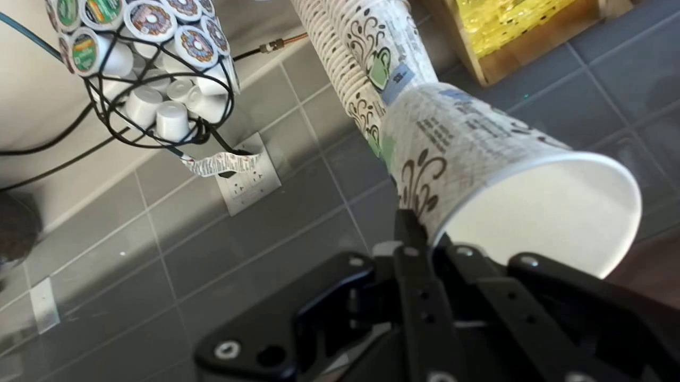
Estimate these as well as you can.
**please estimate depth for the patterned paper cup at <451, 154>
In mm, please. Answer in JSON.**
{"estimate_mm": 147}

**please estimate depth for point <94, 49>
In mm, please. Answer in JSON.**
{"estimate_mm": 406}

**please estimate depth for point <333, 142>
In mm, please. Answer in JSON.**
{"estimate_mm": 667}

